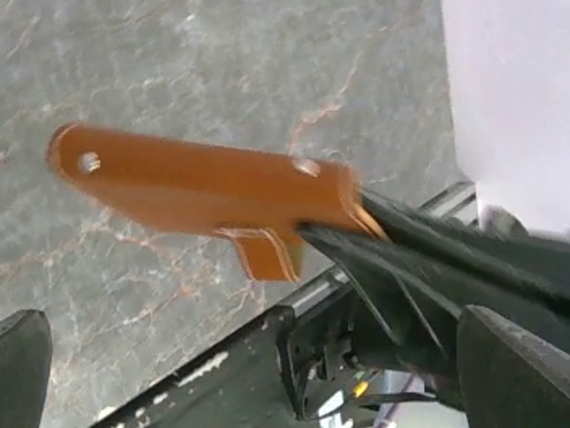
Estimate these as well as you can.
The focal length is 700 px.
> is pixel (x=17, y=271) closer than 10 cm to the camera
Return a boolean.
false
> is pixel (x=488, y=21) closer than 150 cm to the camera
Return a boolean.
true
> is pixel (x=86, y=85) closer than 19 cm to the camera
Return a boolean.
false
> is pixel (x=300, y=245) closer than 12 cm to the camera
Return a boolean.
false
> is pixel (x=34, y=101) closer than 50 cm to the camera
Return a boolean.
true
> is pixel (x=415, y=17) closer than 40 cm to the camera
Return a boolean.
false
